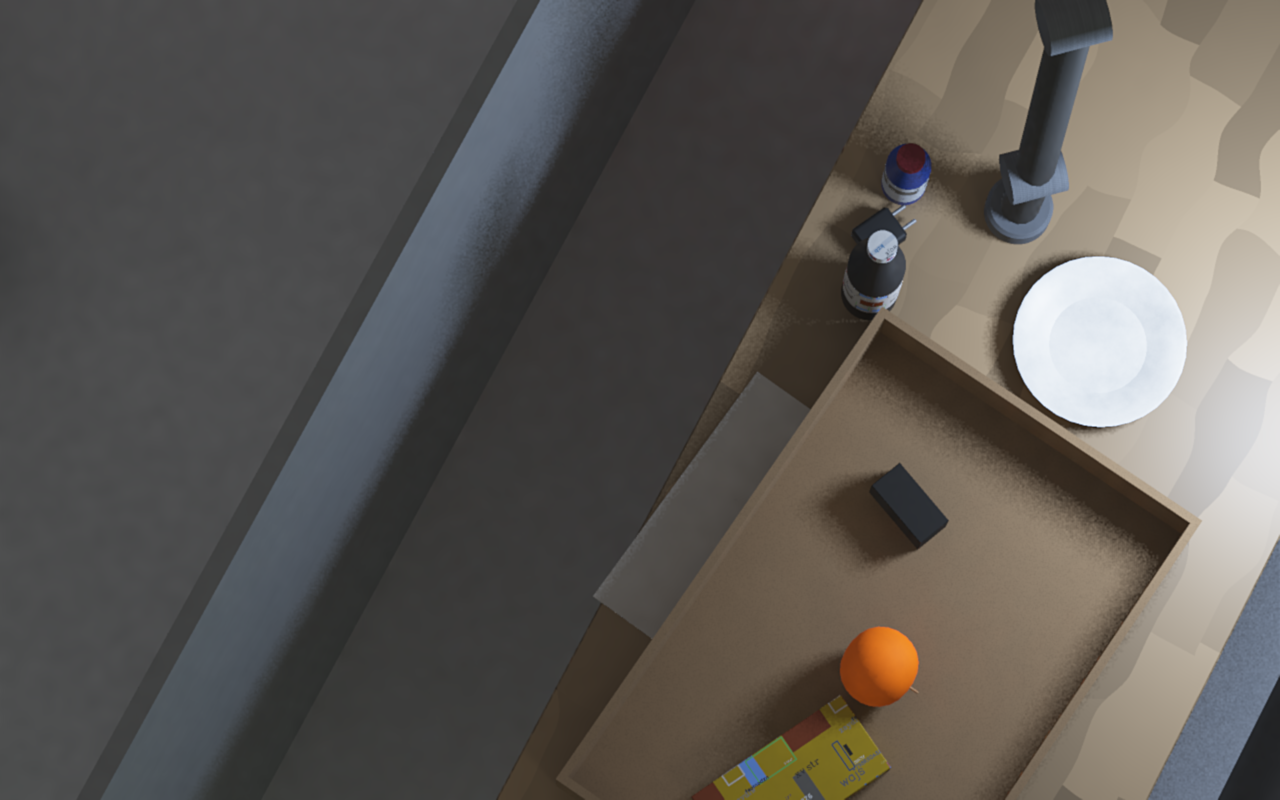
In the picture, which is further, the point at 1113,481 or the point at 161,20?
the point at 161,20

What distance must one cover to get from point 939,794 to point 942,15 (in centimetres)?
84.0

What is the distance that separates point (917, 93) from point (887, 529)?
47.6 cm

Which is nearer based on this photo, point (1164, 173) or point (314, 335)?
point (1164, 173)

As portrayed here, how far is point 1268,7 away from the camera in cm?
462.5

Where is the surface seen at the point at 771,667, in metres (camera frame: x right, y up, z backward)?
(0.138, -0.280, -4.485)

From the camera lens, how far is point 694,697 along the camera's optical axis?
4478 millimetres

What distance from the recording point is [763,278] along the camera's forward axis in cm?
529.1

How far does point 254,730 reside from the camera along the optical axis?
15.743 feet

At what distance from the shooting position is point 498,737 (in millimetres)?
5183

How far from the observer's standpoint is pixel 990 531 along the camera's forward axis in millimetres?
4513

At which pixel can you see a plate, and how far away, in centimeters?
(1099,341), 455.1 centimeters

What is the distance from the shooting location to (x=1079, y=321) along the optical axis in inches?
179.32

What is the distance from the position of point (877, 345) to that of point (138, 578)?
1124 mm

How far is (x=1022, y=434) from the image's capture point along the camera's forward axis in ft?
14.871

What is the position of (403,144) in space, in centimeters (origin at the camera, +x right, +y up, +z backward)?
(-29.3, 31.7, -531.9)

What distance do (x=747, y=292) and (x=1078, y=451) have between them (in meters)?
0.898
